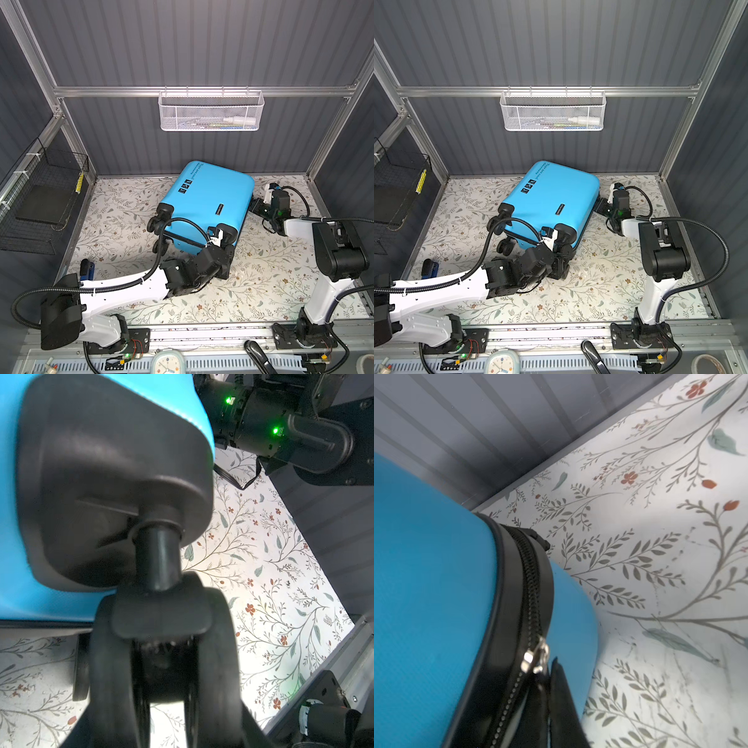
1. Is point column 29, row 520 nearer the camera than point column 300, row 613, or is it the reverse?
When point column 29, row 520 and point column 300, row 613 are compared by distance to the camera, the closer is point column 29, row 520.
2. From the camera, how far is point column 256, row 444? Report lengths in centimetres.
The camera is separated from point column 256, row 444 by 23.0 centimetres.
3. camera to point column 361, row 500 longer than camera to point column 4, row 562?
yes
